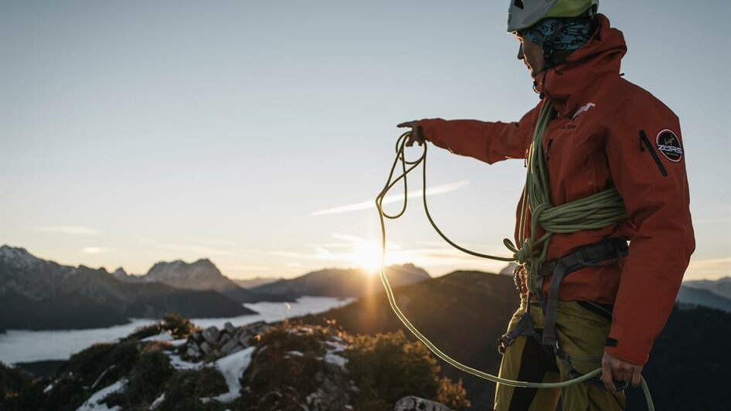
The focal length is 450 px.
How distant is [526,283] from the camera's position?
2.79 metres

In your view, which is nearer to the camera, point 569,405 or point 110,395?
point 569,405

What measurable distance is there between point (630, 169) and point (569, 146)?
1.15 feet

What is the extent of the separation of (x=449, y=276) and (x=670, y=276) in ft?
167

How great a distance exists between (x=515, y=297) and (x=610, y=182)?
51.7 m

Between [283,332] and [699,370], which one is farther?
[699,370]

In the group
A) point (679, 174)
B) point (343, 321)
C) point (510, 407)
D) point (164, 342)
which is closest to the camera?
point (679, 174)

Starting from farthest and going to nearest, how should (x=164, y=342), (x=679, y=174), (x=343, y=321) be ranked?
(x=343, y=321) > (x=164, y=342) > (x=679, y=174)

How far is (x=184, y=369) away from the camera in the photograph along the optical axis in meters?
8.78

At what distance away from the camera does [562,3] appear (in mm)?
2604

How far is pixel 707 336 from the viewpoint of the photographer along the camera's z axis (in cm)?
5347

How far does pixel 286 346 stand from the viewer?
347 inches

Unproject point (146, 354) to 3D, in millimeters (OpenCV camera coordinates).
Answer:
(-4634, 3163, 9617)

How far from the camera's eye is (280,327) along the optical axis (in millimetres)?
9539

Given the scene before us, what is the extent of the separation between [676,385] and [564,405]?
5338cm

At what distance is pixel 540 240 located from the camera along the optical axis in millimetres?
2617

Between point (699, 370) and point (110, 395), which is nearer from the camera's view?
point (110, 395)

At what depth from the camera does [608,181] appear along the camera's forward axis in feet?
7.93

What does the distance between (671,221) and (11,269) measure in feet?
228

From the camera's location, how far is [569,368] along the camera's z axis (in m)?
2.38

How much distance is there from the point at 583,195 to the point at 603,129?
0.37m

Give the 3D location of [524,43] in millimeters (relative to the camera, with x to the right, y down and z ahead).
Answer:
(996, -1015, 2852)

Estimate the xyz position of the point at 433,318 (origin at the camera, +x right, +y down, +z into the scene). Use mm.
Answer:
(6924, 11462, 46031)
